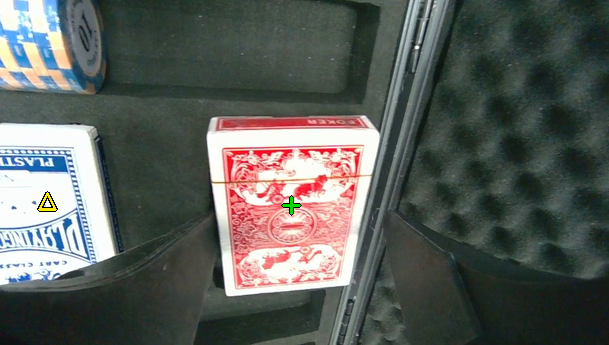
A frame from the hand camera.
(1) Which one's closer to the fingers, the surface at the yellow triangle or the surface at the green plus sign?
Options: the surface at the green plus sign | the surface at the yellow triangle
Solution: the surface at the green plus sign
